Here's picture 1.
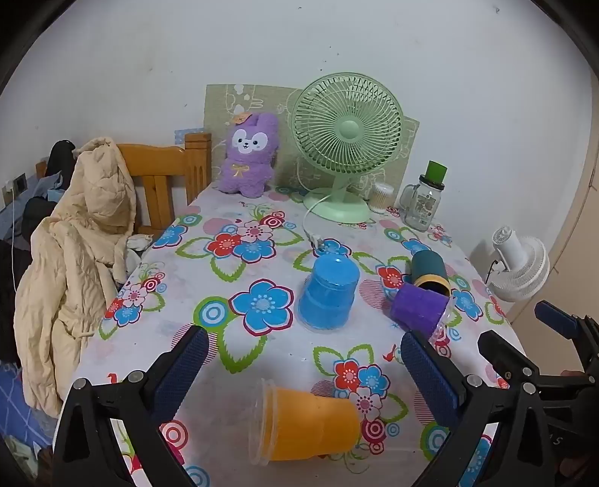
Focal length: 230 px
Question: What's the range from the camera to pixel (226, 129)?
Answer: 56.9 cm.

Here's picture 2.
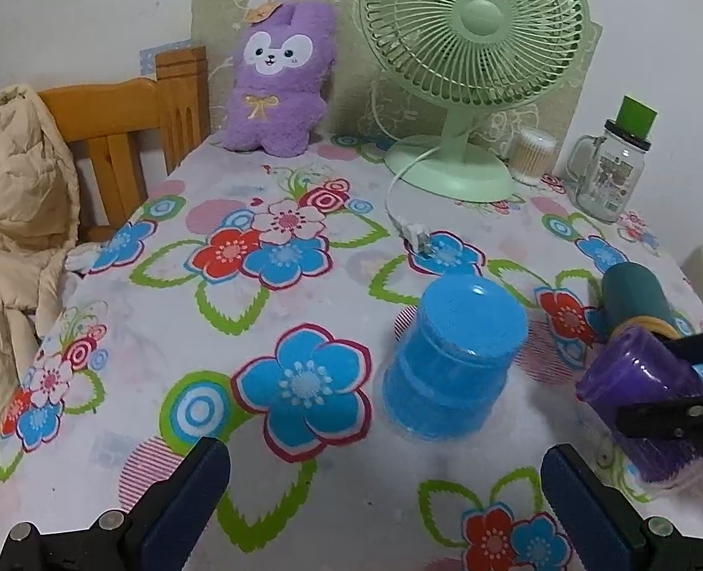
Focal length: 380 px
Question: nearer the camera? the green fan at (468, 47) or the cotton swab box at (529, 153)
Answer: The green fan.

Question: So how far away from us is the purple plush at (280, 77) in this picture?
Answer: 40.6 cm.

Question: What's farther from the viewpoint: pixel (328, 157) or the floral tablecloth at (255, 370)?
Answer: Pixel (328, 157).

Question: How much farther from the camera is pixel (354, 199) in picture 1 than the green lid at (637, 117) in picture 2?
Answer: 24.5 cm.

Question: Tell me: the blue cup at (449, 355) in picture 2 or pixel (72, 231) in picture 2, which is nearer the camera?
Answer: The blue cup at (449, 355) in picture 2.

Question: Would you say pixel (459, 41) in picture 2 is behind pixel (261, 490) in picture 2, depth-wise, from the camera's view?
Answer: Yes.

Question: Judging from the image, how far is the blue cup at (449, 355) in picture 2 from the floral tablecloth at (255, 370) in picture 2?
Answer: 12.6 cm.

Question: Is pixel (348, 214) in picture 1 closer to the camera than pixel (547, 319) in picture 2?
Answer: No.

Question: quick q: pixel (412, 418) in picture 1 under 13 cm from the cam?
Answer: No.

